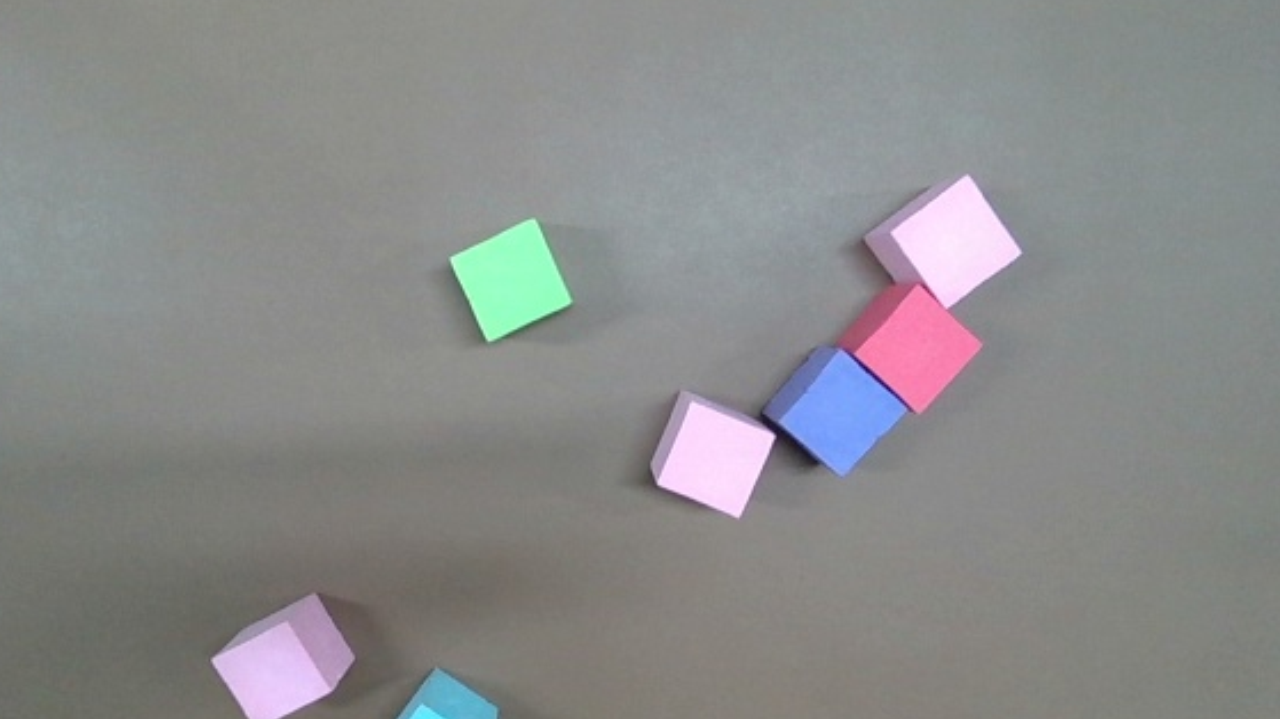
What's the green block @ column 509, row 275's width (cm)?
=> 6 cm
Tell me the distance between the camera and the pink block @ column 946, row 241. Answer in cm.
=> 56 cm
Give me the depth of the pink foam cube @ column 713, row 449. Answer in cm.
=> 57 cm
